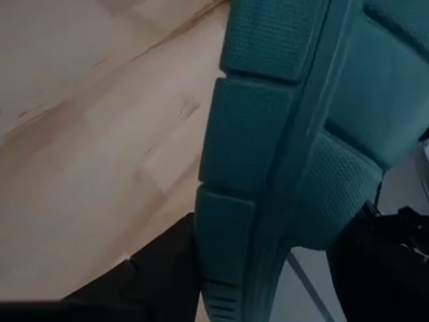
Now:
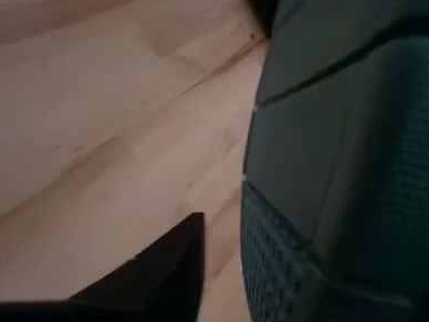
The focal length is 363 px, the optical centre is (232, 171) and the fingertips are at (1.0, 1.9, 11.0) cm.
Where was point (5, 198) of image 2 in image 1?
out of view
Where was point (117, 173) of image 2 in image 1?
[69, 140]
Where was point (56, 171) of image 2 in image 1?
out of view
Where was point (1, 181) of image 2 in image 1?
out of view
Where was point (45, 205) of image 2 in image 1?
out of view
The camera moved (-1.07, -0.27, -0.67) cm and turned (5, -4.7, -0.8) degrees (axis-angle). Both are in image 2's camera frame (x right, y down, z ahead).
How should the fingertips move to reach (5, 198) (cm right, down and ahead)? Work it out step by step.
Same point in image 1: out of view, so can't triangulate
Depth ≈ 27.6 cm
Right of the camera ≈ -17.5 cm
Down from the camera ≈ 2.1 cm
Offset = (right, down, depth) - fingertips = (-17.5, 2.1, 27.6) - (1.0, 1.9, 11.0) = (-18.5, 0.2, 16.6) cm
Between the fingers? no
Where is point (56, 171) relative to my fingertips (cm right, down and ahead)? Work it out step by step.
Same point in image 1: out of view, so can't triangulate
Depth ≈ 30.8 cm
Right of the camera = (x - centre x) × depth / focal length = (56 - 232) × 30.8 / 363 = -14.9 cm
Down from the camera = (y - centre y) × depth / focal length = (171 - 171) × 30.8 / 363 = 0.0 cm
Offset = (right, down, depth) - fingertips = (-14.9, 0.0, 30.8) - (1.0, 1.9, 11.0) = (-15.9, -1.9, 19.8) cm
Between the fingers? no
